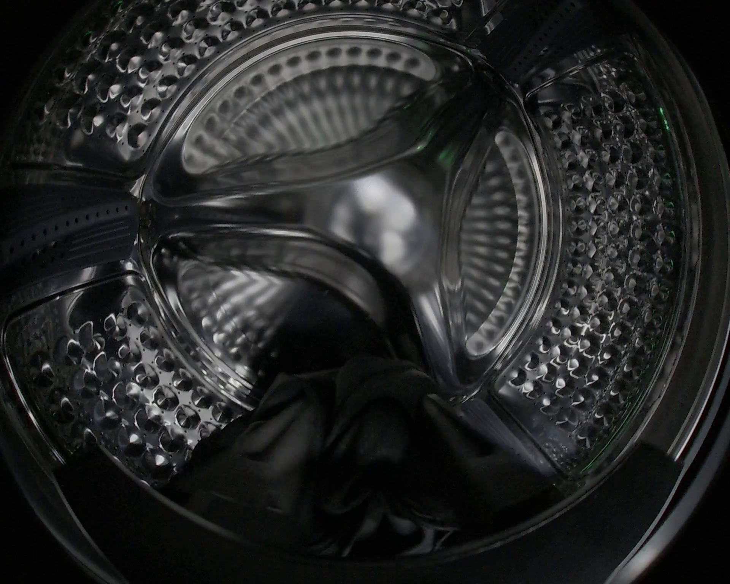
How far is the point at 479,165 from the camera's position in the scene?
154mm

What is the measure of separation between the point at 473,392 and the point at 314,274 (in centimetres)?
25.9

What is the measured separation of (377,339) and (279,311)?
0.097m

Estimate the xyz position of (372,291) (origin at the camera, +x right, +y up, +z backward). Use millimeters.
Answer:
(6, -1, -169)

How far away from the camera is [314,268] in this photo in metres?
0.164

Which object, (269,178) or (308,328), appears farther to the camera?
(308,328)

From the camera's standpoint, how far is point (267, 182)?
0.140 meters

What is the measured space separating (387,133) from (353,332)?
178 mm

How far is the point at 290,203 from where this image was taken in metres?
0.144

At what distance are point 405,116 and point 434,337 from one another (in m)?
0.210

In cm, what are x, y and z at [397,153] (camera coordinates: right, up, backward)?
(2.7, 11.1, -13.8)

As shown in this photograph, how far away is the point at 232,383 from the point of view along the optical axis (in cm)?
18.8

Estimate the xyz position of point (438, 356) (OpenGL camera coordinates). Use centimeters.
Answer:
(7.8, -6.9, -19.5)

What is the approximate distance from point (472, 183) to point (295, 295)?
19.5 cm

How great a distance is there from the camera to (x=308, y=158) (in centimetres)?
13.5

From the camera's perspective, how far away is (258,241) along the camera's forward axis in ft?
0.507

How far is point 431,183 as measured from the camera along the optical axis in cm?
14.4

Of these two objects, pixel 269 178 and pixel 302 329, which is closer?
pixel 269 178

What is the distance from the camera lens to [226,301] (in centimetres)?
16.6

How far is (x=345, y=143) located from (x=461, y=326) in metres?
0.212
